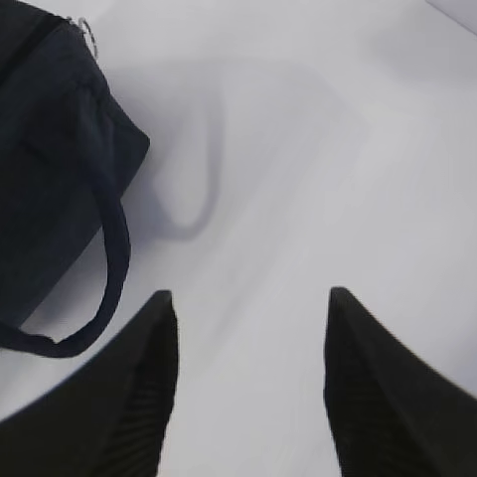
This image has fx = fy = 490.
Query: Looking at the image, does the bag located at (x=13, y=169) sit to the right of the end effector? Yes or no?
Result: no
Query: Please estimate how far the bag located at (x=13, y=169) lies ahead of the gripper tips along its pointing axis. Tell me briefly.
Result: Around 0.174 m forward.
